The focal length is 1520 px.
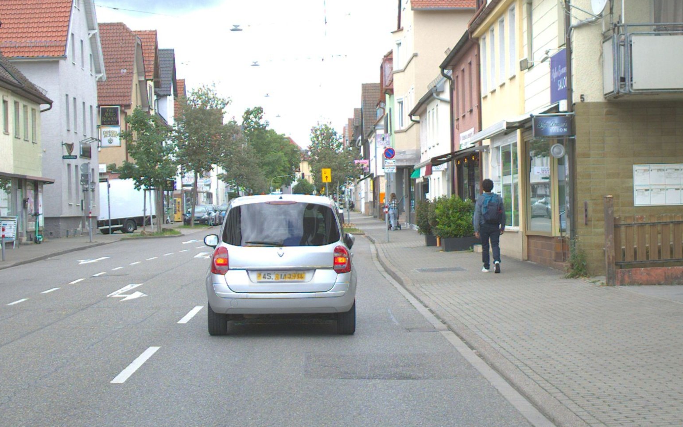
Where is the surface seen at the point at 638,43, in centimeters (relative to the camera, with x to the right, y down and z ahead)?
(482, -275, 2475)

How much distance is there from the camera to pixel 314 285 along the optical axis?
16.1 meters

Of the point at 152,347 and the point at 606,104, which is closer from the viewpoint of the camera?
the point at 152,347

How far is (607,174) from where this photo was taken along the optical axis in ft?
85.0

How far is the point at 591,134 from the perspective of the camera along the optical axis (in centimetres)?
2591

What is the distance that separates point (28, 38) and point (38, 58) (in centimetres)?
155

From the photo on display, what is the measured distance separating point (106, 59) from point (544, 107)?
4880 centimetres

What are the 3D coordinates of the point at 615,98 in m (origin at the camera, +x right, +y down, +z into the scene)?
(4.67, -1.93, 25.91)

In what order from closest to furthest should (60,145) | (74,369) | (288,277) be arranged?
(74,369), (288,277), (60,145)

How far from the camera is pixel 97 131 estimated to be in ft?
240

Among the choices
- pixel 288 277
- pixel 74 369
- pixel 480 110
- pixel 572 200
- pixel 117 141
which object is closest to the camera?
pixel 74 369

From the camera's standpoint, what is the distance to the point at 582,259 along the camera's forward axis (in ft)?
93.2

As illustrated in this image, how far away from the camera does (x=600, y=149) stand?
85.0 feet

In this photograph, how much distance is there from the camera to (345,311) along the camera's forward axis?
16078 millimetres

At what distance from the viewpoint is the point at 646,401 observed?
37.0 feet

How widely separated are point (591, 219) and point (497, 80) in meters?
13.1

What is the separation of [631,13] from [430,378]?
1394 cm

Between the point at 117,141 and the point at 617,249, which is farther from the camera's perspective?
the point at 117,141

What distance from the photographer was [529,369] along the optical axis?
1379 cm

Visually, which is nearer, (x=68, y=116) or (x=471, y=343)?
(x=471, y=343)

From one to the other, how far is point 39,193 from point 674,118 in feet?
121

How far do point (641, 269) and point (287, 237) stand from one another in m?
11.4

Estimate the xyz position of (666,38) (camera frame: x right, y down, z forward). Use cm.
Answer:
(554, -297, 2599)
